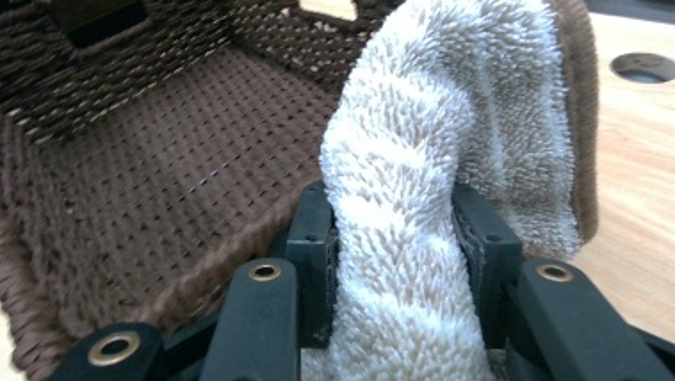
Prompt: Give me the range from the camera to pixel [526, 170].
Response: The depth of pixel [526, 170] is 9.8 centimeters.

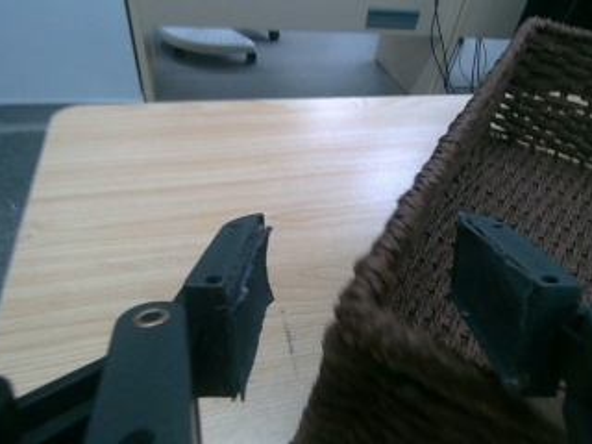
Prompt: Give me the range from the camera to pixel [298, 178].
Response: The depth of pixel [298, 178] is 33.7 centimeters.

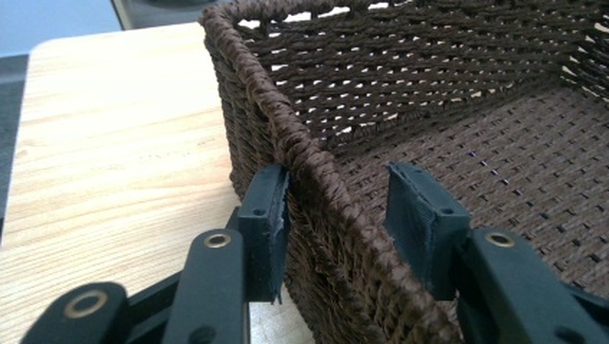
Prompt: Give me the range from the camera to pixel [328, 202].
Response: The depth of pixel [328, 202] is 8.2 centimeters.

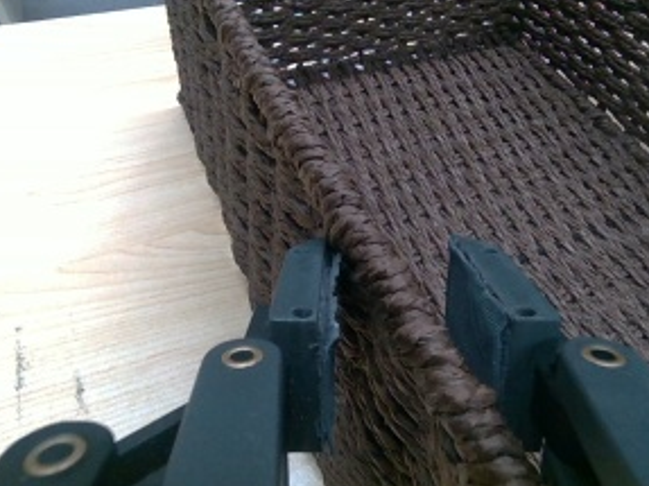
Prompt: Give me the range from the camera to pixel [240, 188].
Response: The depth of pixel [240, 188] is 18.3 centimeters.

